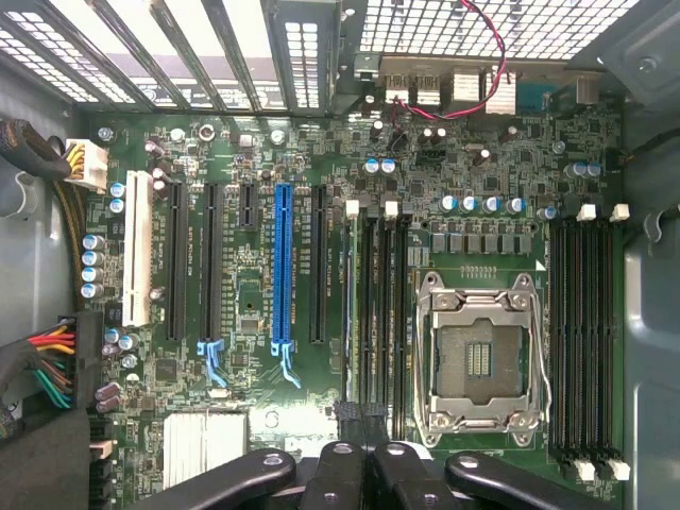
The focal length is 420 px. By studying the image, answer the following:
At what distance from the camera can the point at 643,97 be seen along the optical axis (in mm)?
206

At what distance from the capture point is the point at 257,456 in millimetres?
91

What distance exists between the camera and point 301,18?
0.496 ft

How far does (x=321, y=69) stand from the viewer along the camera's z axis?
191 millimetres

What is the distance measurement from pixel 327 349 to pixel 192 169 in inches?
5.20

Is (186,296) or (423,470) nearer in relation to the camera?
(423,470)

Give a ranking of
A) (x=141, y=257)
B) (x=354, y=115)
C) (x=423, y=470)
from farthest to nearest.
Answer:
(x=354, y=115)
(x=141, y=257)
(x=423, y=470)

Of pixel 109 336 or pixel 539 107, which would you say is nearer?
pixel 109 336

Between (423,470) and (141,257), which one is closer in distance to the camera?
(423,470)

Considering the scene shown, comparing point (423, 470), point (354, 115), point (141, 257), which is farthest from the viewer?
point (354, 115)

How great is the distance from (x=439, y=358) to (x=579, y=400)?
0.089 m

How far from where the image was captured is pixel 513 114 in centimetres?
22.4

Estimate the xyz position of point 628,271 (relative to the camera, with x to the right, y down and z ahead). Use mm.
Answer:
(177, 7, 254)

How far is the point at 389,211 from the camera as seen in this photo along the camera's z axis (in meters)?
0.230

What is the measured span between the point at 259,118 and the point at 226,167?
35mm

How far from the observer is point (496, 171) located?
0.253m

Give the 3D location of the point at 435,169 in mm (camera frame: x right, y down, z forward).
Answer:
(58, -54, 252)

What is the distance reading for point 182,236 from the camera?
240 mm

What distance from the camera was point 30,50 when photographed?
0.580 ft

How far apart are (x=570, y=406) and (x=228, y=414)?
0.200 metres

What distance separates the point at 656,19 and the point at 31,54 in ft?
0.881

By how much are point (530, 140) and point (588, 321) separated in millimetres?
115

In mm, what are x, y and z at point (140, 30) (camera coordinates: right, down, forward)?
(-78, -91, 163)
